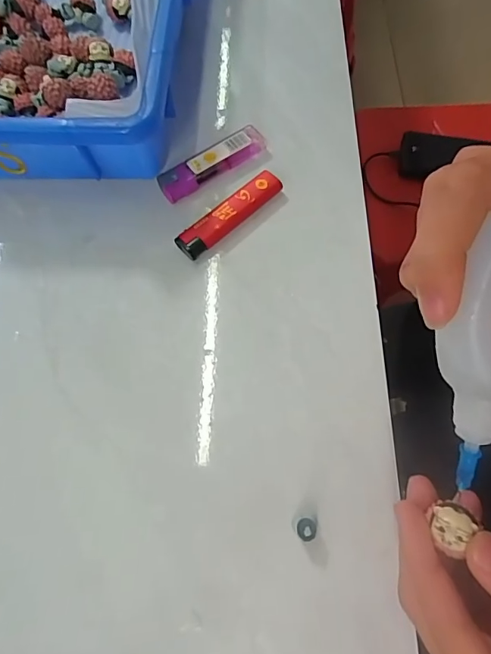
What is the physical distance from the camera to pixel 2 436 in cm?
25.1

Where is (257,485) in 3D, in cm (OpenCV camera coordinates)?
(0.7, 7.9, 23.8)

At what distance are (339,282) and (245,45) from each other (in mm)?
227

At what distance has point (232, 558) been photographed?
22.7 centimetres

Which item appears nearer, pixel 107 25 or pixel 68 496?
pixel 68 496

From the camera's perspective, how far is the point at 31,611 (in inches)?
8.69

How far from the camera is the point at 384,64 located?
5.415 ft

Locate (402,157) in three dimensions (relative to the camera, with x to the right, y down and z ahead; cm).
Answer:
(24.0, -26.2, 65.5)

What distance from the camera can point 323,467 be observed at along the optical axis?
0.784 ft

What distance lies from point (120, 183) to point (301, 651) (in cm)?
28.2

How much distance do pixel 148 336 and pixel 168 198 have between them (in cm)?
9.6

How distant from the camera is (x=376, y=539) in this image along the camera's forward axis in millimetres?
223

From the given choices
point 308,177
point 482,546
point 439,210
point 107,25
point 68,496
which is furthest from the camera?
point 107,25

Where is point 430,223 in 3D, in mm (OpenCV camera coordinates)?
(53, -30, 123)

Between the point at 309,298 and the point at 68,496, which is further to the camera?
the point at 309,298

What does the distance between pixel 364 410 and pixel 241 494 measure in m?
0.078

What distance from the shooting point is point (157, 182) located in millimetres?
303

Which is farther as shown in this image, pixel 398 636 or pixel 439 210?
pixel 398 636

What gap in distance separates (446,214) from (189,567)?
0.647ft

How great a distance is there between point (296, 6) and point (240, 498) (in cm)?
39.6

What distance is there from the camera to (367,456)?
238 mm

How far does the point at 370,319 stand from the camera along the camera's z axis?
0.264 meters

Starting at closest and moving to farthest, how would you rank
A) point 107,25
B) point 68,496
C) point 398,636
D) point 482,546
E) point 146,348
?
point 482,546 → point 398,636 → point 68,496 → point 146,348 → point 107,25
